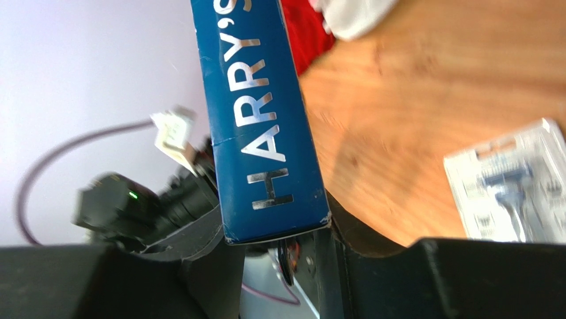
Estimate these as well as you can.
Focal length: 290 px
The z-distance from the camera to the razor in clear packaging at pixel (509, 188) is 260 mm.
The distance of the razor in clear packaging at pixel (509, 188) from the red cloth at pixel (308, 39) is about 404 mm.
